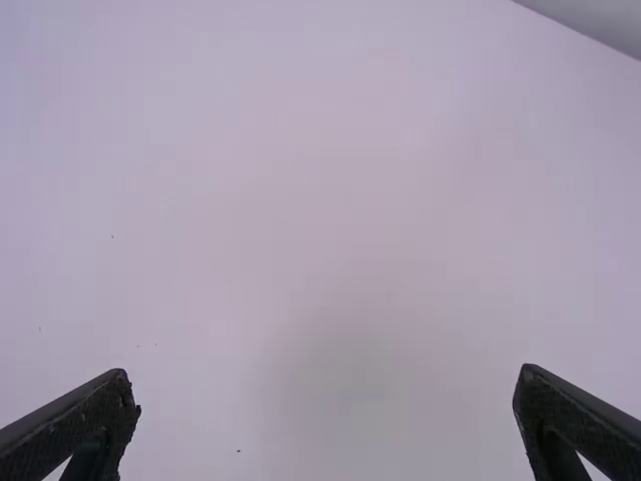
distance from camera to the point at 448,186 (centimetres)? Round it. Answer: 28
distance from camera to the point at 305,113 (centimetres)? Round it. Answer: 29
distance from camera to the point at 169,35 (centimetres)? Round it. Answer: 31
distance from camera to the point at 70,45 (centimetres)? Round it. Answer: 31
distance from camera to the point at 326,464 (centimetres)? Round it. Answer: 24
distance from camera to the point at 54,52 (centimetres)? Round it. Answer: 30
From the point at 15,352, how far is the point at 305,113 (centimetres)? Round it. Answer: 26
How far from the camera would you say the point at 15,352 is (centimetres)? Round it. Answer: 26
